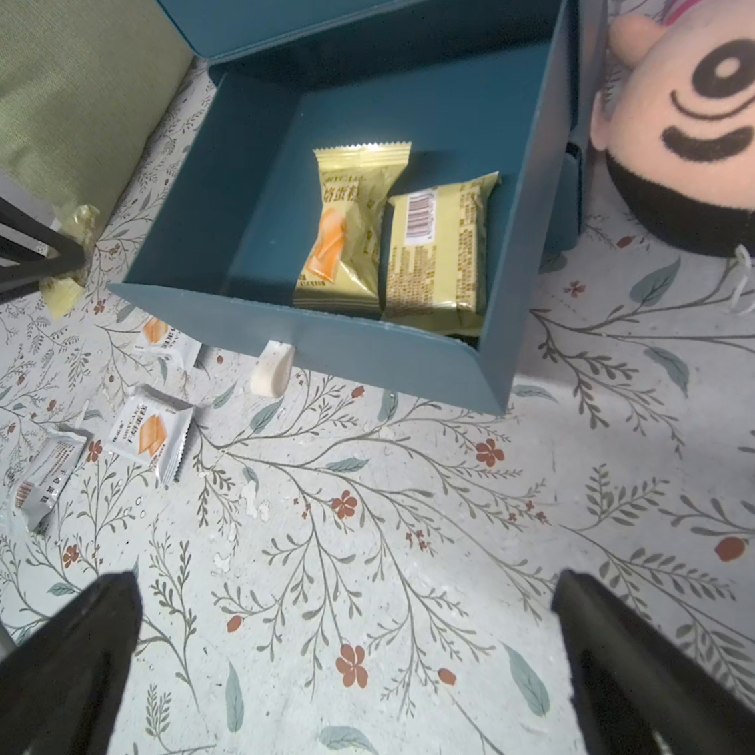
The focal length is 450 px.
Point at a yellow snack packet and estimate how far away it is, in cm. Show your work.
Position in the image: (437, 217)
Opposite edges: (391, 244), (484, 255)
Span in the image = sqrt((484 - 391)**2 + (255 - 244)**2) = 94 px
Real span ~ 4.4 cm
Distance = focal length * real span / span in the image = 450 * 4.4 / 94 = 21.1 cm
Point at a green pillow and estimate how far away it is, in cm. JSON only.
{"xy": [46, 36], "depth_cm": 46.9}
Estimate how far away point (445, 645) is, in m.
0.215
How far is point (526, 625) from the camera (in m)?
0.204
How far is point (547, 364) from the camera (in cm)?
25.1
